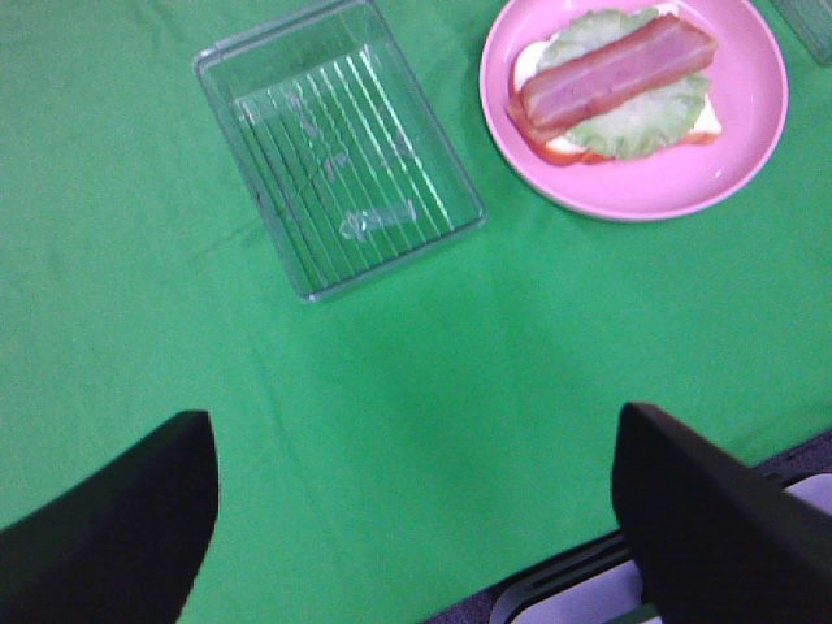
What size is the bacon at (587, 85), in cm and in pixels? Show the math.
Real size ≈ 14.0 cm
Edges: (514, 120), (702, 32)
Size in the image = √((702 - 514)² + (120 - 32)²) = 208 px
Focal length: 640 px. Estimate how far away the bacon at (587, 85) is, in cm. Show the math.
Distance from the camera = focal length × real size / size in the image = 640 × 14.0 / 208 = 43.1 cm
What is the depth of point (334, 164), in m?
0.470
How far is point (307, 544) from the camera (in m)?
0.411
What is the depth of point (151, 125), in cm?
48.0
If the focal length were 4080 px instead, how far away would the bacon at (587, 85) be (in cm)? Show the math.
Distance from the camera = focal length × real size / size in the image = 4080 × 14.0 / 208 = 274.6 cm
